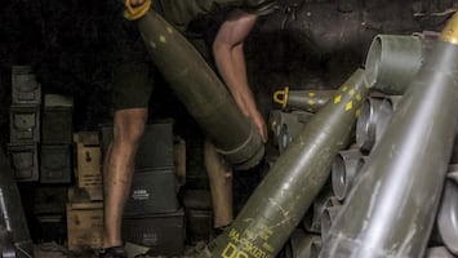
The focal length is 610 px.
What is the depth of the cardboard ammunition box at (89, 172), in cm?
425.4
